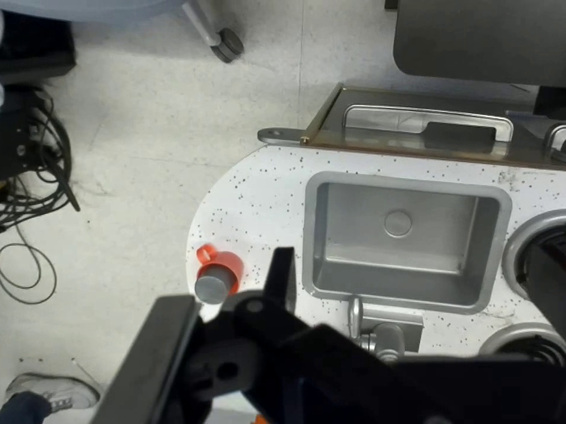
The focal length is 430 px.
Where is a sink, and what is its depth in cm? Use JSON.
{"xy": [399, 254], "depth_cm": 63.5}
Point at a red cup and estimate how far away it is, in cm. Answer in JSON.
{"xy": [233, 265], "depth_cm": 56.7}
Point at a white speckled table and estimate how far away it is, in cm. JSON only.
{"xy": [259, 200], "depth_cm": 55.2}
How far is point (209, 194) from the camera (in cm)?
55.6
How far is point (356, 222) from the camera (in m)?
0.621
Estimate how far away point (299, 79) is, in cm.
102.2
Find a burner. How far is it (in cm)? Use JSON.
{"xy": [559, 218], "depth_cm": 51.7}
